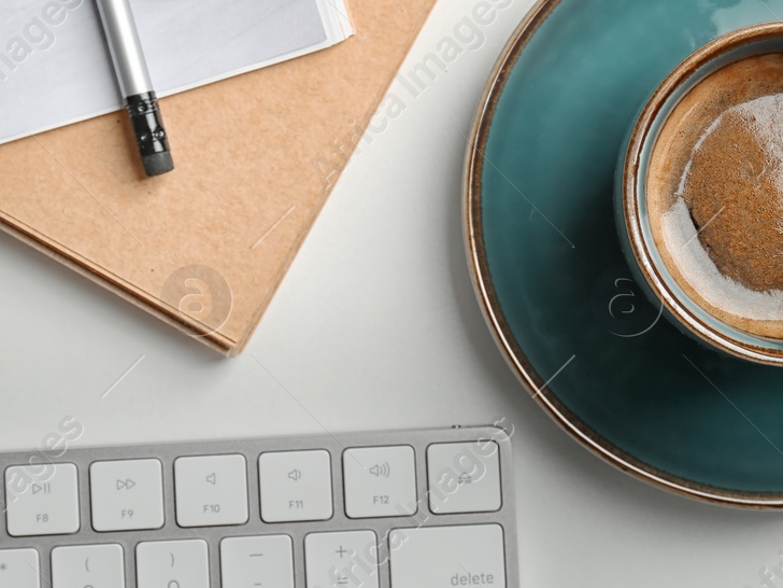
How far from the camera would you say the saucer rim is?
Answer:
329 mm
How much is the distance from the keyboard key at 446,561 to the teal saucer at 584,264?
Answer:
74 mm
